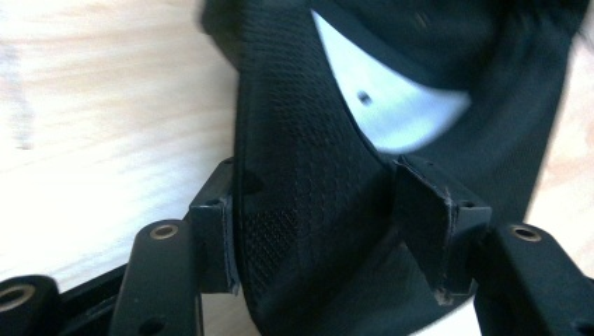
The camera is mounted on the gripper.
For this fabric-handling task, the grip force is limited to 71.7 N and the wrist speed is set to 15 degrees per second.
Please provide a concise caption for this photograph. A robotic gripper is positioned at a black mesh fabric item on a pale wooden surface.
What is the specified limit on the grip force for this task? The grip force is limited to 71.7 N.
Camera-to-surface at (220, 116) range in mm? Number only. 178
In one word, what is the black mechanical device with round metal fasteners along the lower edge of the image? Gripper
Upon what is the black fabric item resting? The black fabric item is resting on a pale surface with a wood grain.
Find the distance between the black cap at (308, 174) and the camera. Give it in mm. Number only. 93
